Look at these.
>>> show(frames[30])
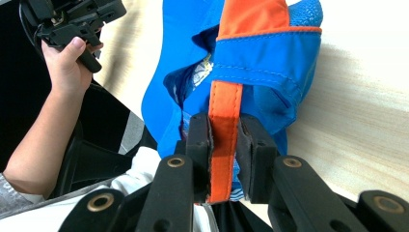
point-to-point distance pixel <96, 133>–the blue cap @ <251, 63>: 132.4 centimetres.
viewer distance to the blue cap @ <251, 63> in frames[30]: 9.4 centimetres.
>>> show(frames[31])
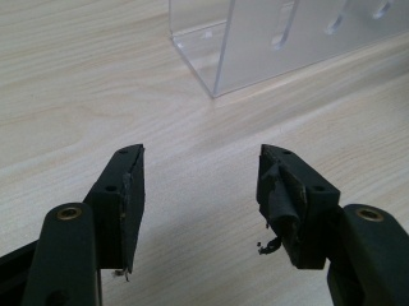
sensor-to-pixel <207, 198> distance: 14.3 centimetres.
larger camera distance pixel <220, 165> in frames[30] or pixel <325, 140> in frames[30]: Pixel <325, 140> in frames[30].
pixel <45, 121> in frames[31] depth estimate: 15.8 centimetres.
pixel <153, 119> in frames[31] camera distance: 16.7 centimetres.
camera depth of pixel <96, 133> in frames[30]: 123.5 centimetres.
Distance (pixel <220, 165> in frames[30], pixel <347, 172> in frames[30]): 8.4 centimetres.
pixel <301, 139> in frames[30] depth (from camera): 15.4 centimetres.
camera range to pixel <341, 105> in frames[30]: 13.7 centimetres.
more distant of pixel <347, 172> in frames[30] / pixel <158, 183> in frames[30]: Pixel <347, 172> in frames[30].
